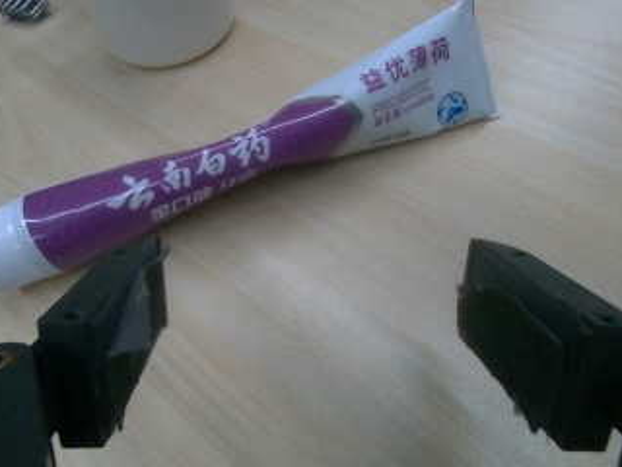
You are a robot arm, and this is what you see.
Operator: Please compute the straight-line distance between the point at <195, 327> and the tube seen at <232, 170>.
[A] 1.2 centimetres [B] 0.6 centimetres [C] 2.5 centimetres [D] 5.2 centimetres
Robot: D
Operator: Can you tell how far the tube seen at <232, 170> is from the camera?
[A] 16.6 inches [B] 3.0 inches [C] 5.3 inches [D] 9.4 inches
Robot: C
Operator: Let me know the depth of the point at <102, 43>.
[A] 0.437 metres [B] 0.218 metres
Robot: B
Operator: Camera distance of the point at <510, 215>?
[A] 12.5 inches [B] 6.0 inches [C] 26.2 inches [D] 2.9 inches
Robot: B
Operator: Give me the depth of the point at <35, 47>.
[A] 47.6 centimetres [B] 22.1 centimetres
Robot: B
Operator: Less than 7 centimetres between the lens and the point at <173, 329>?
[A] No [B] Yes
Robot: A
